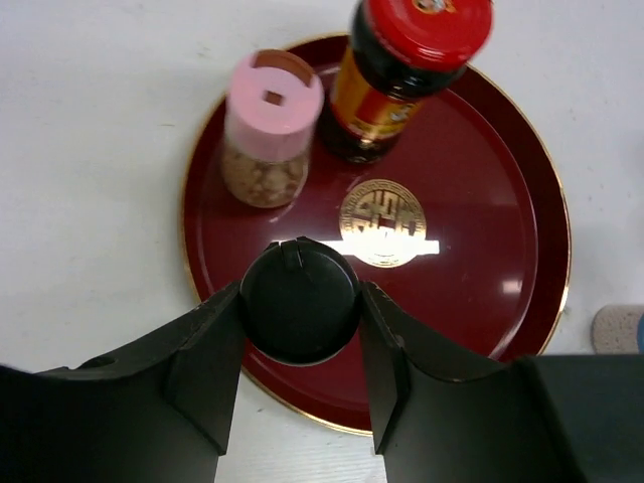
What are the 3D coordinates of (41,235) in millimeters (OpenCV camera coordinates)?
(-183, -8, 260)

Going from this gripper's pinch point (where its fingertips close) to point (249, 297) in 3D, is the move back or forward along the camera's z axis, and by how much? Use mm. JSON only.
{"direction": "back", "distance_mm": 21}

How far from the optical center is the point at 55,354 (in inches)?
9.82

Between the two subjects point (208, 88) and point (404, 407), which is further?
point (208, 88)

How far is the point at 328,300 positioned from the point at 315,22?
0.289 meters

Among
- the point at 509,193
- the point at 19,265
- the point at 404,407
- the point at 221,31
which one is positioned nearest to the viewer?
the point at 404,407

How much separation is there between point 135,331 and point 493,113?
0.332 meters

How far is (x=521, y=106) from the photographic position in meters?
0.358

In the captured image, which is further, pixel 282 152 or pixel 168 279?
pixel 168 279

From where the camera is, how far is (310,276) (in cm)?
13.0

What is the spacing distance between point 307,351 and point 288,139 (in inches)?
4.38

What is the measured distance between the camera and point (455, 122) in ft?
1.105

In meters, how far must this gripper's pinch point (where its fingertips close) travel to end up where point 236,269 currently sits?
0.138

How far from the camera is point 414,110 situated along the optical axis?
238 mm

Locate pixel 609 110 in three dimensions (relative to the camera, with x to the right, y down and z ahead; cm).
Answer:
(28.8, -13.4, 37.9)

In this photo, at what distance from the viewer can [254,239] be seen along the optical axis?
28.4 cm

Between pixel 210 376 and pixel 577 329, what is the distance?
0.340 m

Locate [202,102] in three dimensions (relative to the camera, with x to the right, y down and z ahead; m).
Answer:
(-0.085, -0.111, 0.298)

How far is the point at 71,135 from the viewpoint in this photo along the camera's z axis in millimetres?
275

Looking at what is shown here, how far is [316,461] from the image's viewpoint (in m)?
0.270

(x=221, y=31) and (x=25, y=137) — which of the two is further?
(x=221, y=31)

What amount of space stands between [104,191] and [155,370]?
244 millimetres

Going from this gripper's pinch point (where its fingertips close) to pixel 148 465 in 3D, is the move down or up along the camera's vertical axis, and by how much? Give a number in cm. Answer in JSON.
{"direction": "down", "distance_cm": 2.3}

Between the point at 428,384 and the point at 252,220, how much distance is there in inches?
9.51

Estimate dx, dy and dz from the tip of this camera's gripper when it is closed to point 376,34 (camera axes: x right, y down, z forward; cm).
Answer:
(3.4, -11.7, 3.4)

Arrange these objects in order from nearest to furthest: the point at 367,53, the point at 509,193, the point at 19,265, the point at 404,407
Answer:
the point at 404,407 < the point at 367,53 < the point at 19,265 < the point at 509,193

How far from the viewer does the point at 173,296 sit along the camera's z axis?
0.270 metres
